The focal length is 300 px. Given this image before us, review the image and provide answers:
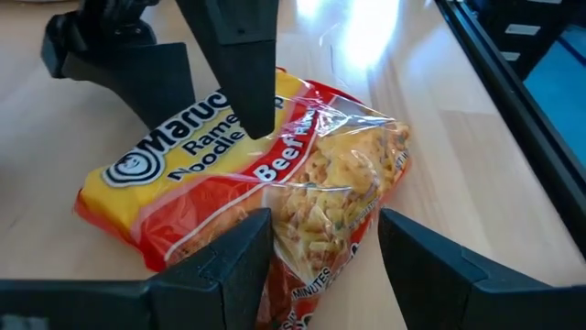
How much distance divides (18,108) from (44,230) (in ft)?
0.28

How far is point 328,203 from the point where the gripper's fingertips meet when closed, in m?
0.008

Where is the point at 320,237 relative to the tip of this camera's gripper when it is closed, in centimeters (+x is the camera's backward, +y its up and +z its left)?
(0.0, -0.7, 0.1)

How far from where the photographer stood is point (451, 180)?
0.14 m

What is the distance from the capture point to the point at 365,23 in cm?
22.8

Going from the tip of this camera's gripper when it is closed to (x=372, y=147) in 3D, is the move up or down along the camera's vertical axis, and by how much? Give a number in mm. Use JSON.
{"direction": "up", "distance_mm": 28}

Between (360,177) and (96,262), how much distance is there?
11.0 centimetres

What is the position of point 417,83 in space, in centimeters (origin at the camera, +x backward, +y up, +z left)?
(-18.6, 5.3, -7.6)

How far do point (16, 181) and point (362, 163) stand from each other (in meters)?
0.15

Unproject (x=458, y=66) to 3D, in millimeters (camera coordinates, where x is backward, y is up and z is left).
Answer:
(-199, 69, -110)

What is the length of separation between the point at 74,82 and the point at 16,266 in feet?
0.37

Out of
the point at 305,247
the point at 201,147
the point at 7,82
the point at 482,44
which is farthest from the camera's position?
the point at 482,44

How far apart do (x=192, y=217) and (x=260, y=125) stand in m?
0.04

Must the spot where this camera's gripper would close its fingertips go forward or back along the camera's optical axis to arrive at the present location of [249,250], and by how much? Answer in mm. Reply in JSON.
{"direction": "back", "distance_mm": 33}

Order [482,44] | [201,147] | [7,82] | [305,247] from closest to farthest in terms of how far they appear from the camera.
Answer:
[305,247] < [201,147] < [7,82] < [482,44]

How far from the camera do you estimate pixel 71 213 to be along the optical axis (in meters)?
0.13

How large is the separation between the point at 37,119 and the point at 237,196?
0.13 metres

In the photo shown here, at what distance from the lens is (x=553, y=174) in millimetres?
146

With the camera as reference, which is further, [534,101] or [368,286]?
[534,101]

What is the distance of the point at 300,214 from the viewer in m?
0.11

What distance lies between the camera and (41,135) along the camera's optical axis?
0.15 m

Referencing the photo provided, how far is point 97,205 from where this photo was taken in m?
0.11

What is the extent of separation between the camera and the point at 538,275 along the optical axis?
113 millimetres

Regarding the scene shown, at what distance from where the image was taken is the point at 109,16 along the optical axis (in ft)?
0.43

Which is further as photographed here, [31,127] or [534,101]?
[534,101]

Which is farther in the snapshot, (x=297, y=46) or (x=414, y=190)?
(x=297, y=46)

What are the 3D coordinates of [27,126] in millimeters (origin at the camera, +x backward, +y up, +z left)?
(-153, 22, 140)
